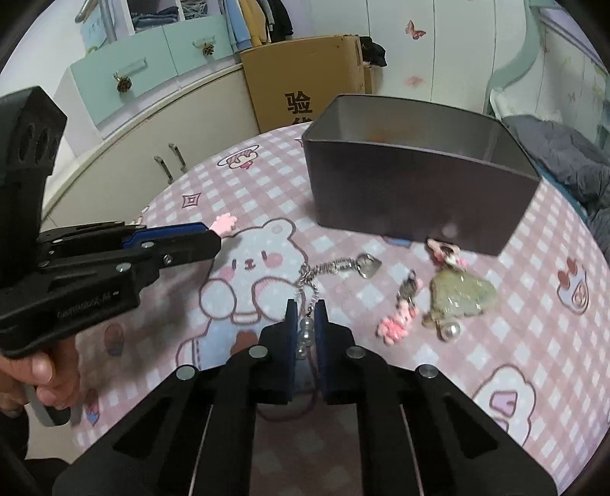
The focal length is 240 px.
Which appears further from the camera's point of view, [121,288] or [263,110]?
[263,110]

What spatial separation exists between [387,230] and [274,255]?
3.02 inches

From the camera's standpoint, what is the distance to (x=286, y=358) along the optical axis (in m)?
0.079

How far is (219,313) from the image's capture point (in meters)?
0.136

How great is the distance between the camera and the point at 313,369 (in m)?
0.108

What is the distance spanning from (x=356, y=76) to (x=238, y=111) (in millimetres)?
499

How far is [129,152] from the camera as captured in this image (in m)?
0.465

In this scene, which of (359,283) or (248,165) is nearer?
(359,283)

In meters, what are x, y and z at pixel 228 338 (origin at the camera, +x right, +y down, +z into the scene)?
(-0.044, 0.052, 0.125)

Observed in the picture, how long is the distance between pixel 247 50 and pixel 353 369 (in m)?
1.026

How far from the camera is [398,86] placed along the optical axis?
1124mm

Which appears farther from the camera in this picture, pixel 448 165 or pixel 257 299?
pixel 257 299

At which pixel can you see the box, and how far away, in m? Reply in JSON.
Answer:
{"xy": [412, 187], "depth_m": 0.115}

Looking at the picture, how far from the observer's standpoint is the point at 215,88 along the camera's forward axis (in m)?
0.675

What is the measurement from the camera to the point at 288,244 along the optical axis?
162mm

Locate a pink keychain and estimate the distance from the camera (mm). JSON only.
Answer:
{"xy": [398, 322], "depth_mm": 112}

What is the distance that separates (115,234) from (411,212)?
184mm

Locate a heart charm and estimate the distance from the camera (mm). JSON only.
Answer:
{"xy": [370, 265], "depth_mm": 141}

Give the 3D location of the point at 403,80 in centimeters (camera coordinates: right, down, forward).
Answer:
(60.6, -103.6, 108.1)

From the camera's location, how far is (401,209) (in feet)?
0.426
